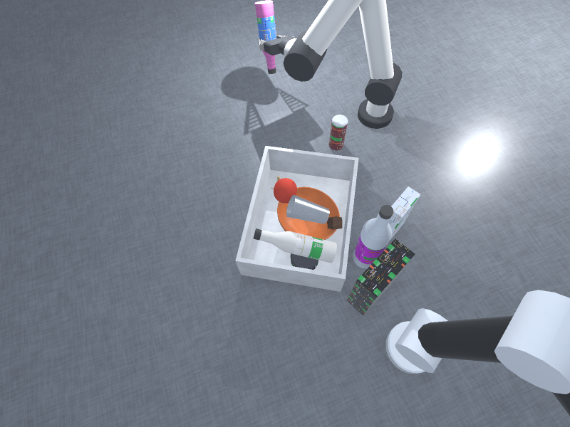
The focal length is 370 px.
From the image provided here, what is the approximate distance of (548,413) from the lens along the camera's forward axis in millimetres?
913

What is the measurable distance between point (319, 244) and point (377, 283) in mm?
204

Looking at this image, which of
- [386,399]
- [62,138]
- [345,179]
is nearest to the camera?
[386,399]

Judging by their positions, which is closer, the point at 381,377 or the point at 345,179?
the point at 381,377

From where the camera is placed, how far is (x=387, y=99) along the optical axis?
4.016ft

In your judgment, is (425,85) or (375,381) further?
(425,85)

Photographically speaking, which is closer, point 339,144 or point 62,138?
point 339,144

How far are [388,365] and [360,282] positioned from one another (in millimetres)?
273

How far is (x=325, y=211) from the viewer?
1.056 m

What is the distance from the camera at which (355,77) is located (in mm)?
1482

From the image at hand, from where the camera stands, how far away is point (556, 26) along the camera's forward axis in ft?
5.231

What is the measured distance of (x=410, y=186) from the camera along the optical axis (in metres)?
1.234

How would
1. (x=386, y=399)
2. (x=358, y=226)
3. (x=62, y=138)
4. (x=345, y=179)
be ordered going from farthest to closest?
(x=62, y=138) → (x=345, y=179) → (x=358, y=226) → (x=386, y=399)

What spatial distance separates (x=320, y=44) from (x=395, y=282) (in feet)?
2.368

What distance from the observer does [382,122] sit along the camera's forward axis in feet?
4.345

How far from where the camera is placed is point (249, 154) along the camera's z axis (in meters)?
1.313

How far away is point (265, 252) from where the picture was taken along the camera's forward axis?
1.132m

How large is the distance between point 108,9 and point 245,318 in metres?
1.617

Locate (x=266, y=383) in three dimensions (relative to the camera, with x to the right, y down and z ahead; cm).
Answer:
(-4.8, 44.7, 96.2)

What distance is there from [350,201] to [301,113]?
493 millimetres

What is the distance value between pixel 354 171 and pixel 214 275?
1.737ft

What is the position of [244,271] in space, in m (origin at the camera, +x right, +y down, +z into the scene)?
(-0.117, 0.169, 1.066)

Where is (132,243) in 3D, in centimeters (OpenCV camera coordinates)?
(-48.5, 9.6, 116.1)
